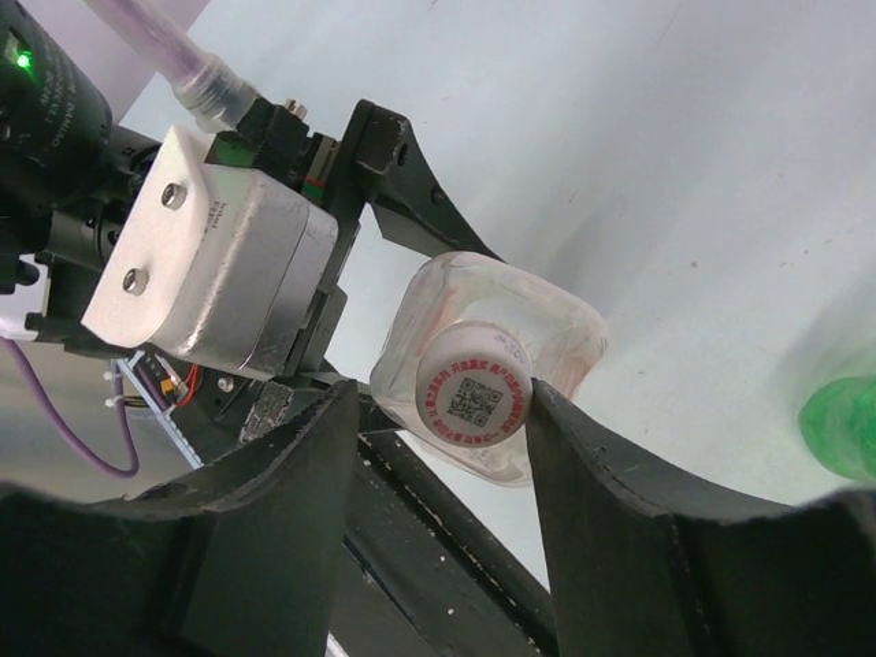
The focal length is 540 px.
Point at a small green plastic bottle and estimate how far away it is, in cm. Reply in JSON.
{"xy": [838, 418], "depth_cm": 28.0}
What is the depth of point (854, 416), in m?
0.262
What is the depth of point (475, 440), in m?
0.146
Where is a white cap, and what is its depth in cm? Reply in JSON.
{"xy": [472, 397], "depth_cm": 14.3}
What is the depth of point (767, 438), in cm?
35.5
